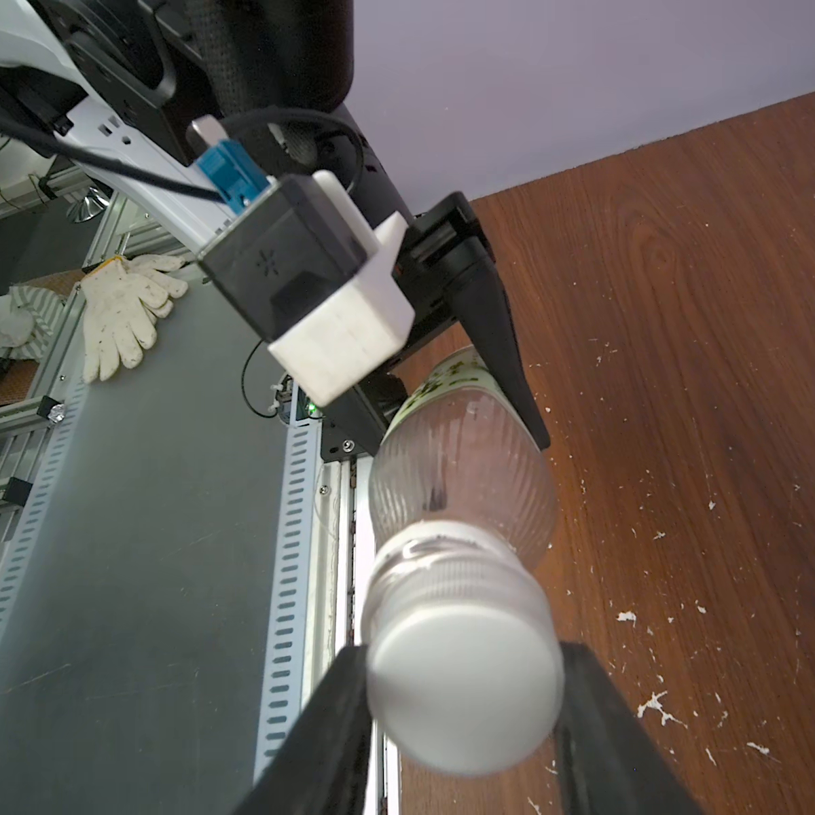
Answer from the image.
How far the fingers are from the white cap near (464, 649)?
I'd put it at 0.6 inches.
